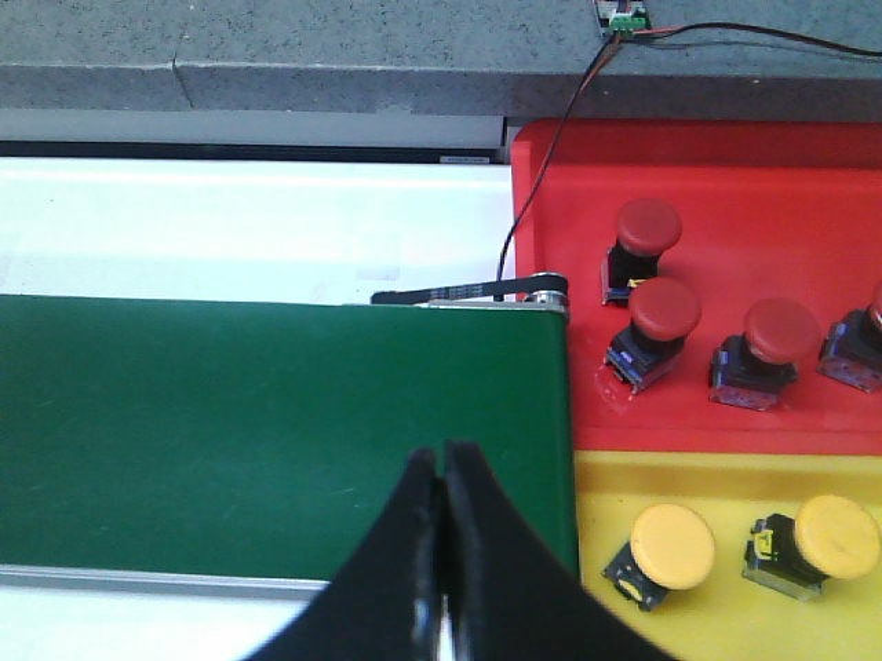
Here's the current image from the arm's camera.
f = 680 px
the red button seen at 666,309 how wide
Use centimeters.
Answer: 3.6 centimeters.
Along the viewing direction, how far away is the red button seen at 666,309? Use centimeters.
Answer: 36.6 centimeters.
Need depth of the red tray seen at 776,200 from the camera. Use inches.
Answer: 19.6 inches.
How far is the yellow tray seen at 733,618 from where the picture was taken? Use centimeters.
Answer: 35.9 centimeters.
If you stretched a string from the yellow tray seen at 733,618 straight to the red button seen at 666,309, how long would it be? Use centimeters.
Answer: 16.6 centimeters.
